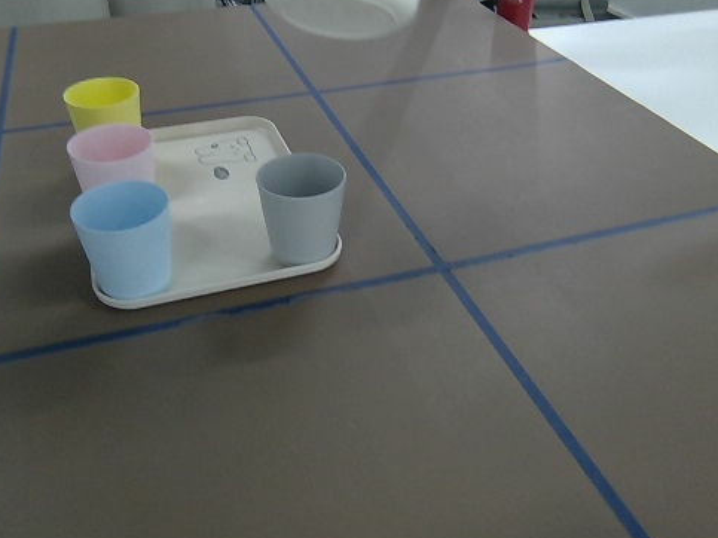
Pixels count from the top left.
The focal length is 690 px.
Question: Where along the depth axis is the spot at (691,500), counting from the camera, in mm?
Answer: About 450 mm

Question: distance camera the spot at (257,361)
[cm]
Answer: About 53.7 cm

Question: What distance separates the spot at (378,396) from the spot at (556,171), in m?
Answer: About 0.407 m

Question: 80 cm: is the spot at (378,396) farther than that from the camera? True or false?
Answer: False

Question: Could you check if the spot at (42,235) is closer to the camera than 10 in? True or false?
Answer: False

